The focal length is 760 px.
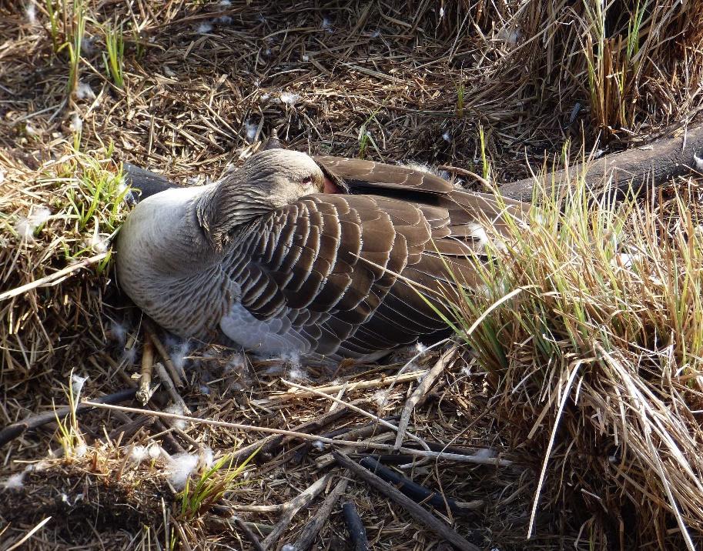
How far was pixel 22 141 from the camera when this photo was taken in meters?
4.88

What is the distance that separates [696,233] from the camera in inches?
110

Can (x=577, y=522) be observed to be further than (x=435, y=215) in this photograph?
No

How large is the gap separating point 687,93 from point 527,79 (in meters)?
1.01

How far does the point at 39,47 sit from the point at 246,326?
2903 mm

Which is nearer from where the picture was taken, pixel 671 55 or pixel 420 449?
pixel 420 449

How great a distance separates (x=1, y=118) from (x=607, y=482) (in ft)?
14.5

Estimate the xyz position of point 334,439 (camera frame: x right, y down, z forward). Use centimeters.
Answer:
(-7, 72, 330)

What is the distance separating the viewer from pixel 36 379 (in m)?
3.87

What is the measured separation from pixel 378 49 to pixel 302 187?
187 cm

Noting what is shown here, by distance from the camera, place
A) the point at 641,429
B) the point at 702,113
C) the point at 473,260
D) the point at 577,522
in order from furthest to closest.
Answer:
the point at 702,113
the point at 473,260
the point at 577,522
the point at 641,429

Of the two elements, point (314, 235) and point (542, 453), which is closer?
point (542, 453)

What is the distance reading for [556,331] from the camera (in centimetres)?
250

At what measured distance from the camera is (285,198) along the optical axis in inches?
169

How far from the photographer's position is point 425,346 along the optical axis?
13.0 ft

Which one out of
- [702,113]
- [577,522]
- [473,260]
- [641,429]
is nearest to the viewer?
[641,429]

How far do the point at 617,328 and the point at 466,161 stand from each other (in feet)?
8.87

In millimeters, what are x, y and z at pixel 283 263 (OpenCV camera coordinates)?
(-354, -62, 3943)

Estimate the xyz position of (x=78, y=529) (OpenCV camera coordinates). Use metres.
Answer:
(-1.16, 1.08, 3.20)

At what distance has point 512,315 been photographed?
8.51ft

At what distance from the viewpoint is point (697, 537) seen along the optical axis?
244 cm

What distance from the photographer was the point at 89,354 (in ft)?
13.2

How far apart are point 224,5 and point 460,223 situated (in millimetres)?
2962
